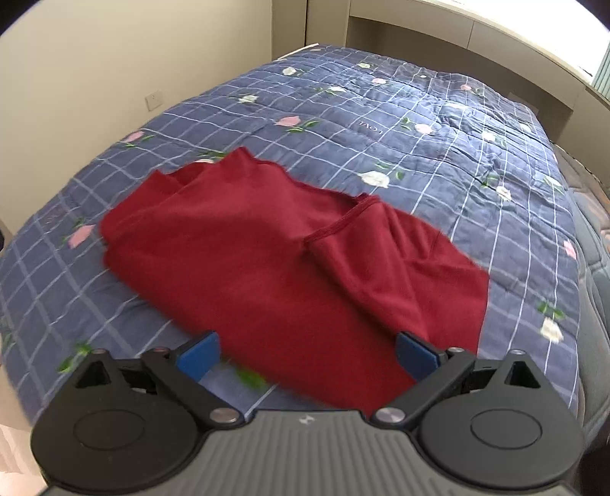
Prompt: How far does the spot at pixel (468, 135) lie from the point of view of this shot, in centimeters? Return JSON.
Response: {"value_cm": 54.6}

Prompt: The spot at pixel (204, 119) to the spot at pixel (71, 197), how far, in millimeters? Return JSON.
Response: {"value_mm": 321}

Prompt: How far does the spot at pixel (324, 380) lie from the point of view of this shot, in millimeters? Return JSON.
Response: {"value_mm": 235}

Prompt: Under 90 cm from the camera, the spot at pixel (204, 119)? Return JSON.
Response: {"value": true}

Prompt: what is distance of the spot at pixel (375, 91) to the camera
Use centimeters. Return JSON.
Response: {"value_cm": 65.5}

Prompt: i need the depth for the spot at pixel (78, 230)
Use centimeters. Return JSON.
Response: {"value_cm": 34.2}

